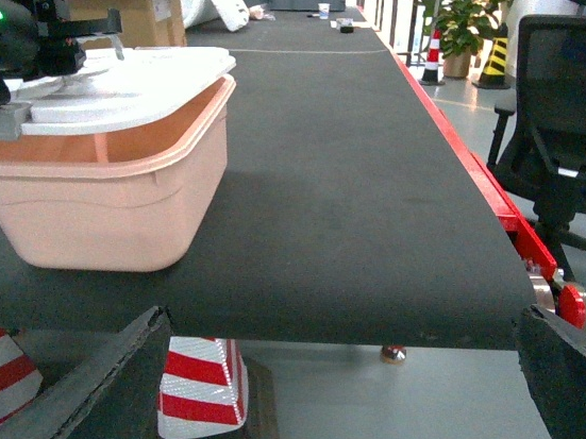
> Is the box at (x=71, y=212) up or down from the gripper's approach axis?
Go down.
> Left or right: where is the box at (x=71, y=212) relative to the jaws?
Left.
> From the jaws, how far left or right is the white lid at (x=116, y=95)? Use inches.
Estimate: 6.9 in left.
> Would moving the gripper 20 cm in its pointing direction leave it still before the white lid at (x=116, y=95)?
Yep.
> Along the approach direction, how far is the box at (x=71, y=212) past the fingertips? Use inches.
10.9 in or so.
